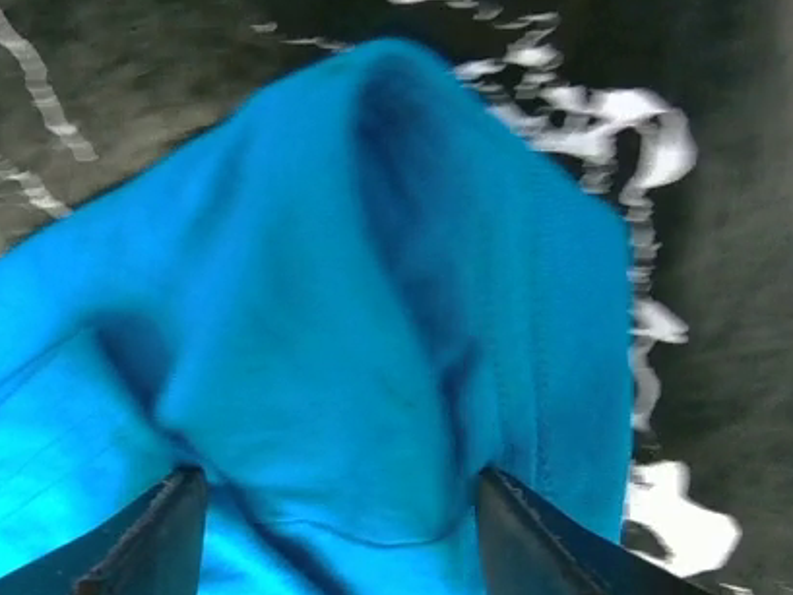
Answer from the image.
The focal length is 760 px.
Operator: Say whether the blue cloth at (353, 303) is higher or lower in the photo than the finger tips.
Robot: higher
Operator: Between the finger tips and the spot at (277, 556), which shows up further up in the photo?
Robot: the finger tips
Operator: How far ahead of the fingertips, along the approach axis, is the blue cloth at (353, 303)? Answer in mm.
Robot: 11
